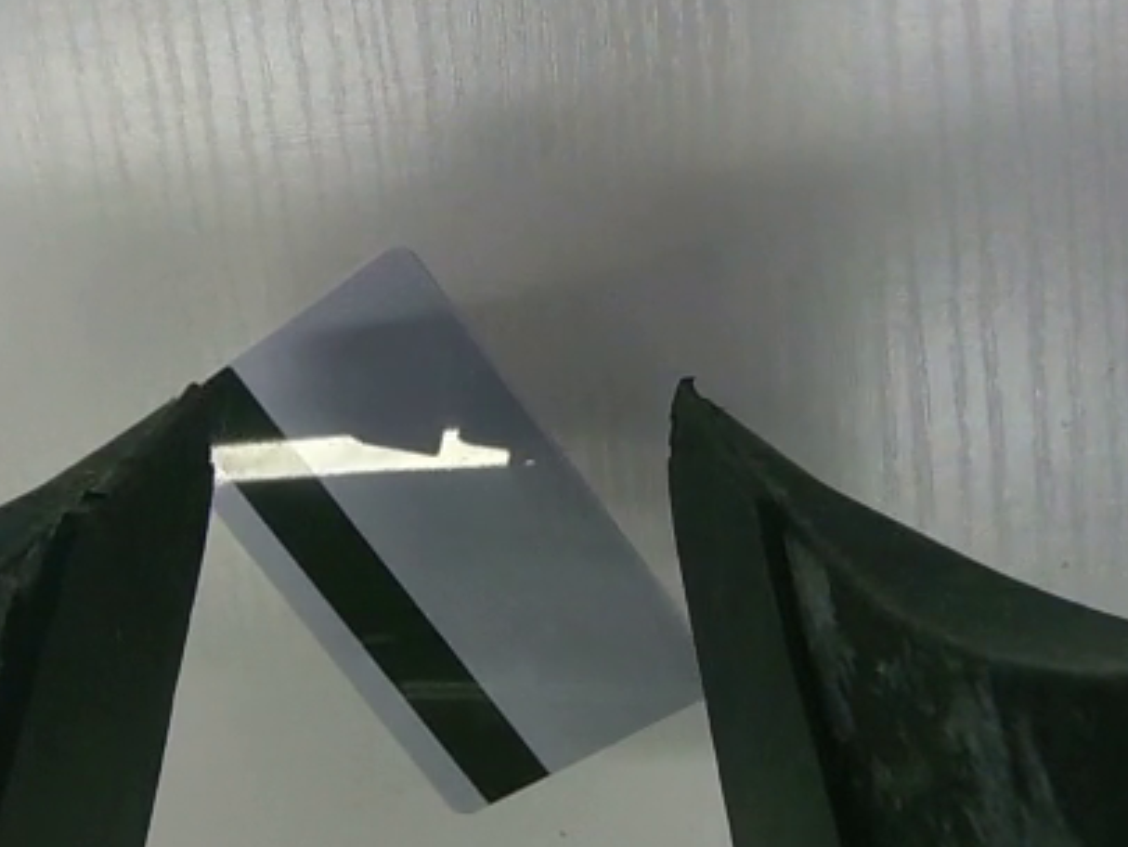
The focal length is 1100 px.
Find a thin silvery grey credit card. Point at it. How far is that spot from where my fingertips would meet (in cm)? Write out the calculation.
Where the fingertips would meet: pixel (436, 429), depth ≈ 14.9 cm
Thin silvery grey credit card: pixel (421, 522), depth ≈ 17.4 cm
Forward = object depth − fingertip depth = 17.4 − 14.9 = 2.5 cm
Right of the fingertips ≈ -0.3 cm
Down from the fingertips ≈ 1.8 cm
Total distance = √(forward² + right² + down²) = √(2.5² + (-0.3)² + 1.8²) = 3.1 cm
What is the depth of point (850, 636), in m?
0.08
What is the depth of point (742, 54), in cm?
14.8
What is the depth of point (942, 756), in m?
0.06
